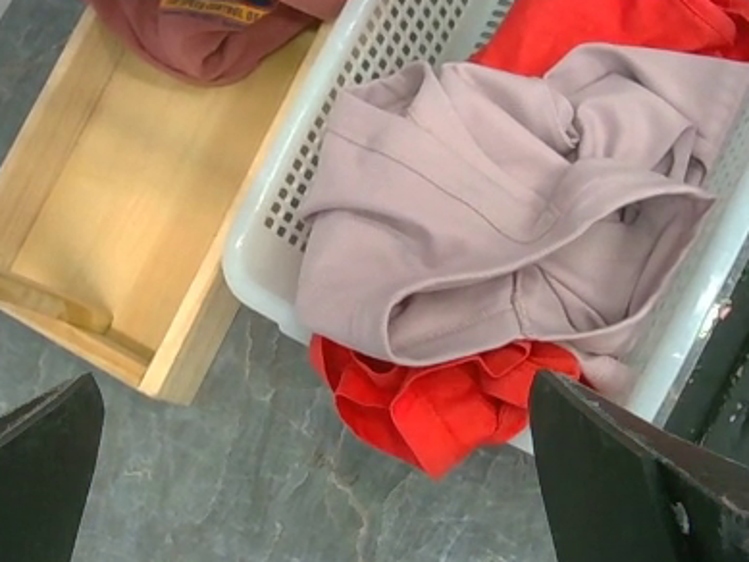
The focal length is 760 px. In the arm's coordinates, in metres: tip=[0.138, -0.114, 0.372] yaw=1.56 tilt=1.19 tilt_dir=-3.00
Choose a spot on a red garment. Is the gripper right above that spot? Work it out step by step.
Red garment: at (432, 414)
Spot straight below the gripper: (523, 474)
Gap right in the image ≈ -0.027 m
Gap up in the image ≈ 0.024 m
Image right, in the arm's axes = (cos(yaw), sin(yaw)) = (cos(1.56), sin(1.56)) = (0.011, 1.000)
Image up, in the arm's axes = (-sin(yaw), cos(yaw)) = (-1.000, 0.011)
Move = gap right × image right + gap up × image up = -0.027 × (0.011, 1.000) + 0.024 × (-1.000, 0.011) = (-0.024, -0.027) m
Target = tip + move = (0.138, -0.114) + (-0.024, -0.027) = (0.114, -0.141) m
Length of the move = √((-0.024)² + (-0.027)²) = 0.036 m
Lined up (within 0.02 m)? 0.036 ≥ 0.02, so no
